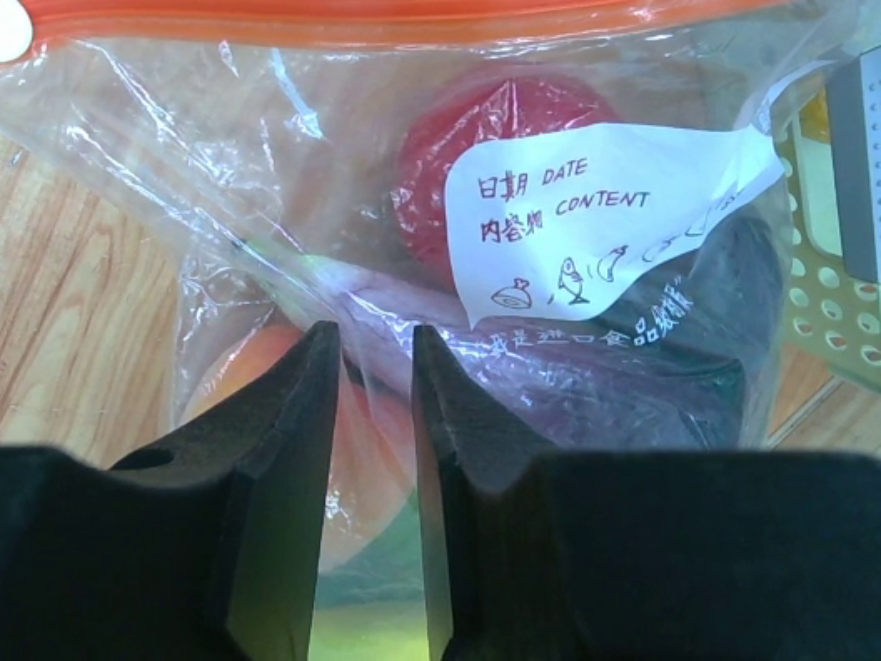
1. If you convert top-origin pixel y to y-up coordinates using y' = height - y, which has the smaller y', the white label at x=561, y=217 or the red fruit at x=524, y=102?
the white label
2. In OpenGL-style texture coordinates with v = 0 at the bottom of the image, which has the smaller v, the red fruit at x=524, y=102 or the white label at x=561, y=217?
the white label
